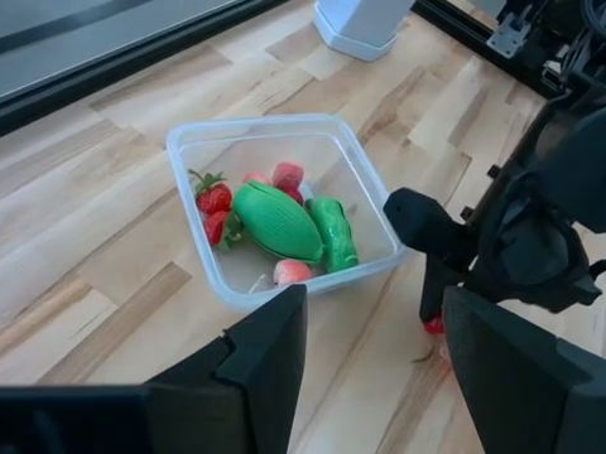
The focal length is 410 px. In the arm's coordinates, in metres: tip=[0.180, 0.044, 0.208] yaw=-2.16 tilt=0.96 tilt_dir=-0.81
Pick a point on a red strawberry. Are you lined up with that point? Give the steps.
Red strawberry: pixel (213, 194)
Spot straight below the gripper: (257, 426)
Offset right in the picture: about -0.061 m
Offset up in the picture: about 0.179 m
Picture right, in the arm's axes = (cos(yaw), sin(yaw)) = (cos(-2.16), sin(-2.16)) = (-0.556, -0.831)
Picture up, in the arm's axes = (-sin(yaw), cos(yaw)) = (0.831, -0.556)
Move = offset right * picture right + offset up * picture up = -0.061 * (-0.556, -0.831) + 0.179 * (0.831, -0.556) = (0.183, -0.049) m
Goal = tip + move = (0.180, 0.044) + (0.183, -0.049) = (0.363, -0.005) m
Length of the move = sqrt(0.183^2 + (-0.049)^2) = 0.189 m
Lined up (within 0.02 m)? 0.189 >= 0.02, so no
